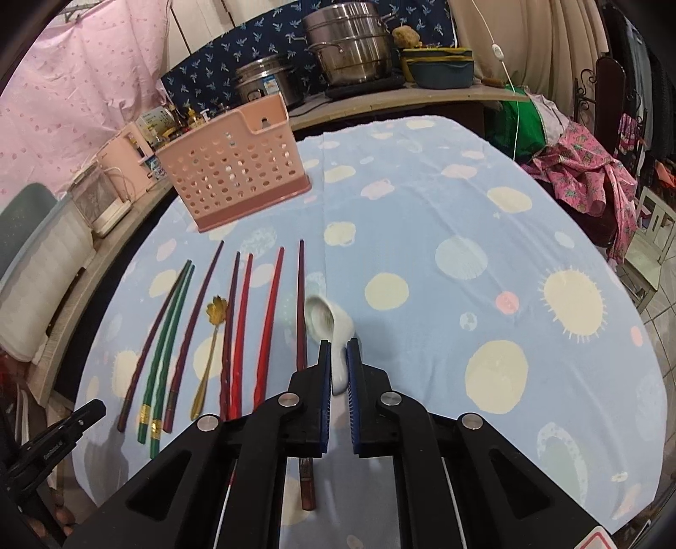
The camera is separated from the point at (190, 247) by 13.2 inches.
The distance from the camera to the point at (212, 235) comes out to 13.3 inches.
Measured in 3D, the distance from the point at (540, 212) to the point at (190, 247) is 17.7 inches.
